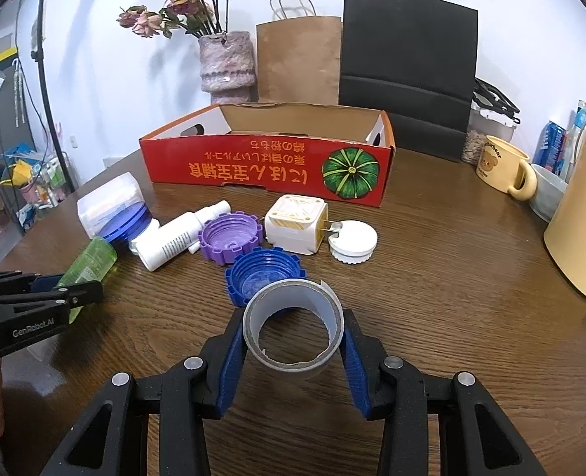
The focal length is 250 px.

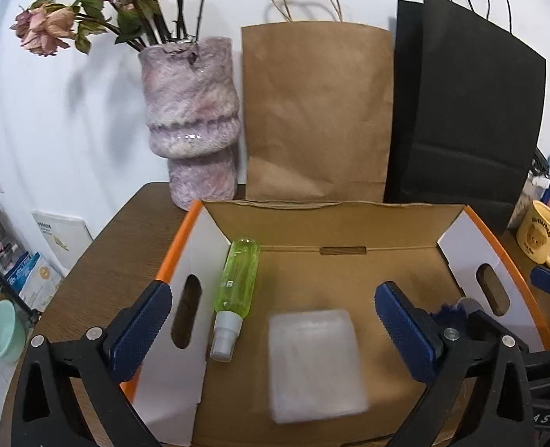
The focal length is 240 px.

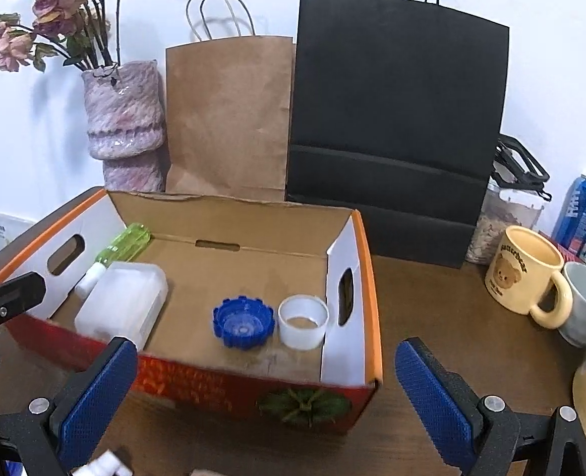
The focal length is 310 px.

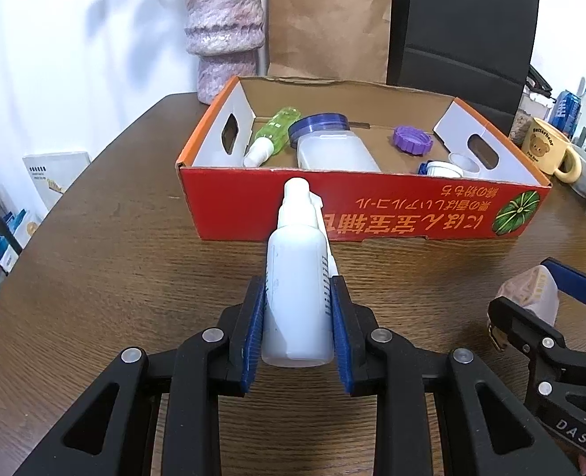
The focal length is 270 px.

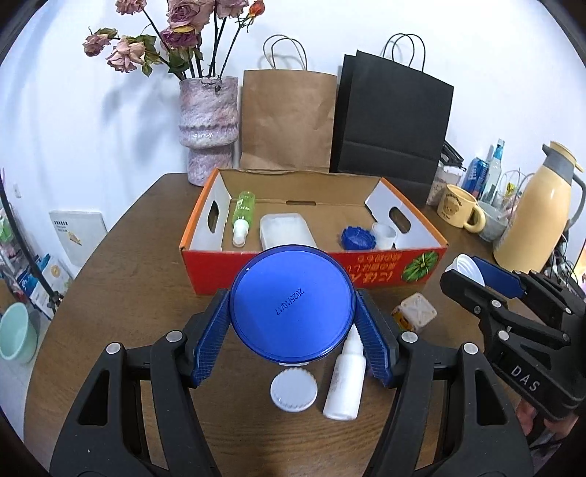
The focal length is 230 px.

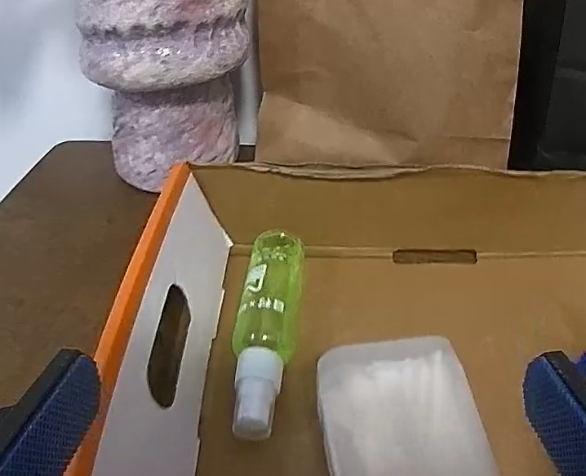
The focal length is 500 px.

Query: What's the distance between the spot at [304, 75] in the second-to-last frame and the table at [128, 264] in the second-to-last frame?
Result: The distance of the spot at [304, 75] in the second-to-last frame from the table at [128, 264] in the second-to-last frame is about 18.3 inches.
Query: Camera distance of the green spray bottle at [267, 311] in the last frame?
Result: The depth at the green spray bottle at [267, 311] in the last frame is 9.7 inches.
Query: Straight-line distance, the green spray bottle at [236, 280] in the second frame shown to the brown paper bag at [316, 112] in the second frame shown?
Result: The Euclidean distance from the green spray bottle at [236, 280] in the second frame shown to the brown paper bag at [316, 112] in the second frame shown measures 8.6 inches.
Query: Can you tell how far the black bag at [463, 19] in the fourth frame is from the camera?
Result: The distance between the camera and the black bag at [463, 19] in the fourth frame comes out to 9.8 inches.
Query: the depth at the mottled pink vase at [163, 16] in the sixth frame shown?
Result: The z-distance from the camera to the mottled pink vase at [163, 16] in the sixth frame shown is 11.4 inches.
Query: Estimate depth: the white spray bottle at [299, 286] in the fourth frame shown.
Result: The white spray bottle at [299, 286] in the fourth frame shown lies at roughly 4.1 inches from the camera.
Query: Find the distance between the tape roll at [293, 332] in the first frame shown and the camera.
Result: The tape roll at [293, 332] in the first frame shown lies at roughly 6.0 inches from the camera.
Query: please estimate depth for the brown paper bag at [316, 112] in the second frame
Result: Seen from the camera, the brown paper bag at [316, 112] in the second frame lies at a depth of 10.9 inches.
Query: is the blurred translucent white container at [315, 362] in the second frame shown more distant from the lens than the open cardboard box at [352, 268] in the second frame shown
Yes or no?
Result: no
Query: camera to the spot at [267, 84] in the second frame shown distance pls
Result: In camera coordinates, the spot at [267, 84] in the second frame shown has a depth of 10.9 inches.
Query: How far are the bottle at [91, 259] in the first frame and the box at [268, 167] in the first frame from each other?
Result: The distance of the bottle at [91, 259] in the first frame from the box at [268, 167] in the first frame is about 7.9 inches.
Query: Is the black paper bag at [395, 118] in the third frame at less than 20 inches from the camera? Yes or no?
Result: yes
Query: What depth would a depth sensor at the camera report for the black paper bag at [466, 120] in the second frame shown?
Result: Along the camera's viewing axis, the black paper bag at [466, 120] in the second frame shown is 8.1 inches out.
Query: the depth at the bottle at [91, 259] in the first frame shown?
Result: The depth at the bottle at [91, 259] in the first frame shown is 6.5 inches.
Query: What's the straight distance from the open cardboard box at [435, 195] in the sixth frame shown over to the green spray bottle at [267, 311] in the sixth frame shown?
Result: The actual distance between the open cardboard box at [435, 195] in the sixth frame shown and the green spray bottle at [267, 311] in the sixth frame shown is close to 5.0 inches.
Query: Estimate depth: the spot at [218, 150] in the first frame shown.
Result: The camera sees the spot at [218, 150] in the first frame shown at a depth of 10.5 inches.
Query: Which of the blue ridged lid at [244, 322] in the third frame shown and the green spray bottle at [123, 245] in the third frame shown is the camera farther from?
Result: Of the blue ridged lid at [244, 322] in the third frame shown and the green spray bottle at [123, 245] in the third frame shown, the more distant from the viewpoint is the green spray bottle.
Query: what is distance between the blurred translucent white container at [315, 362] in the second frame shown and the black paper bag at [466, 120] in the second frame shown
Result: The estimated distance from the black paper bag at [466, 120] in the second frame shown to the blurred translucent white container at [315, 362] in the second frame shown is 12.1 inches.
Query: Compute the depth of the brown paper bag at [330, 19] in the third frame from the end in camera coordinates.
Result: Measured from the camera, the brown paper bag at [330, 19] in the third frame from the end is 12.6 inches away.
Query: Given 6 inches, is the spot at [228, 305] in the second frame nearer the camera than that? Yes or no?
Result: no
